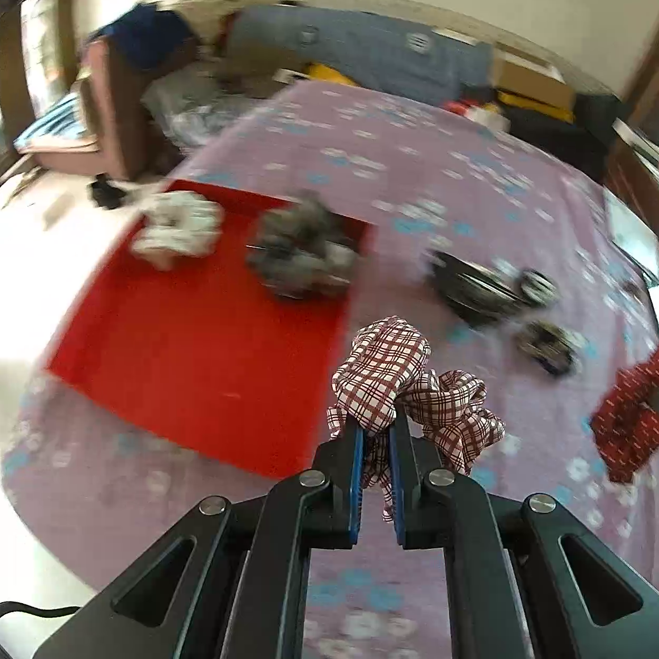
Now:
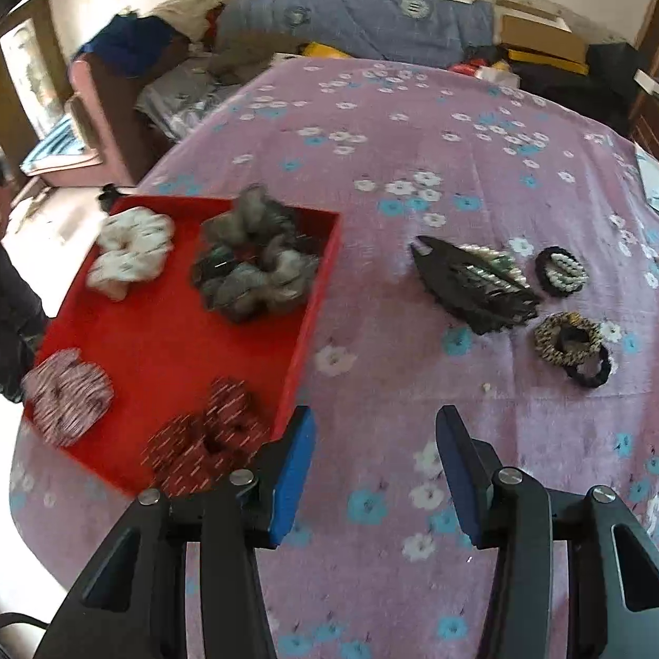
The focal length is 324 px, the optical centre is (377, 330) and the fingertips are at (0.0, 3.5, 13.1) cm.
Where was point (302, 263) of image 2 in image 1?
[353, 257]
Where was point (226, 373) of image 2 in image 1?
[274, 342]
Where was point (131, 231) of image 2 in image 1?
[183, 210]
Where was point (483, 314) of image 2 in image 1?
[482, 313]
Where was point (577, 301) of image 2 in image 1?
[547, 313]
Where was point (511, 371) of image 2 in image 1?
[499, 359]
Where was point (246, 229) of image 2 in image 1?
[301, 223]
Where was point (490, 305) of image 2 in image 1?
[487, 307]
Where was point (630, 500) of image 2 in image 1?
[596, 473]
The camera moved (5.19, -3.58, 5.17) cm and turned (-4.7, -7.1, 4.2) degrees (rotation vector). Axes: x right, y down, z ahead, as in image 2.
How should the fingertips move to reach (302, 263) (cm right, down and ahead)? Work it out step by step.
In image 1: (353, 257)
Lens distortion: small
With the camera's turn undone = (353, 257) rotated by (4.7, 7.1, -4.2) degrees = (387, 229)
Shift in x = 387 - 302 = 85 px
Pixels from centre = 387 - 377 = 10 px
Depth = (focal length * move right - pixels from centre * move ahead) / shift = (324 * 5.19 - 10 * 5.17) / 85 = (1681.56 - 51.7) / 85 = 1629.86 / 85 = 19.2 cm
Right of the camera ≈ -4.6 cm
Down from the camera ≈ -4.1 cm
Offset = (right, down, depth) - fingertips = (-4.6, -4.1, 19.2) - (0.0, 3.5, 13.1) = (-4.6, -7.6, 6.1) cm
Between the fingers? no
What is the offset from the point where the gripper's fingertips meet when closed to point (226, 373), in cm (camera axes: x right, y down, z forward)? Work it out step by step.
In image 1: (274, 342)
Lens distortion: too large to triangulate
Estimated depth ≈ 20.6 cm
Right of the camera ≈ -10.5 cm
Down from the camera ≈ 3.0 cm
Offset = (right, down, depth) - fingertips = (-10.5, 3.0, 20.6) - (0.0, 3.5, 13.1) = (-10.5, -0.5, 7.5) cm
Between the fingers? no
